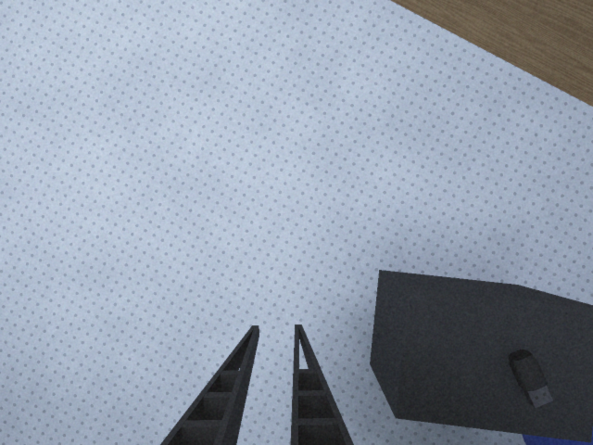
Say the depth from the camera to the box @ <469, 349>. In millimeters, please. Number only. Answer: 163
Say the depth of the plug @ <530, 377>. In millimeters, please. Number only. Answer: 152
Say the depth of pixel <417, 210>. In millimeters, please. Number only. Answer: 230
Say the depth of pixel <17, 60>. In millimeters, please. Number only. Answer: 243
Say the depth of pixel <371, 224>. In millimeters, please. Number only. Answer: 231
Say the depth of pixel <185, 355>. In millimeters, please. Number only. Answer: 235
